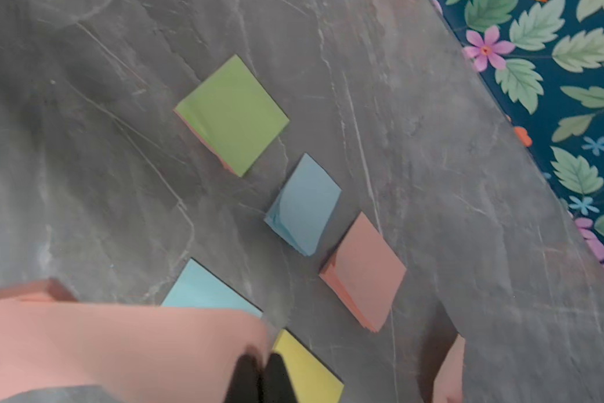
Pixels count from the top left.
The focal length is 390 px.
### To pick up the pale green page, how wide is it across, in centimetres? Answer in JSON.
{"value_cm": 7.6}

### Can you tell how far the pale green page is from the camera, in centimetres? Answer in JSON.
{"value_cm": 34.1}

